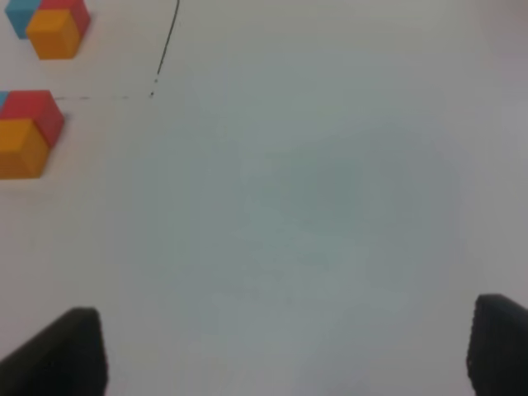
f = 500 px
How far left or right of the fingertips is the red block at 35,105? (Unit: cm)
Left: 20.1 centimetres
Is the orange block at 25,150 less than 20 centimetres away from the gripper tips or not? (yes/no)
No
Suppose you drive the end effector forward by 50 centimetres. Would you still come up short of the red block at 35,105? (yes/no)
No
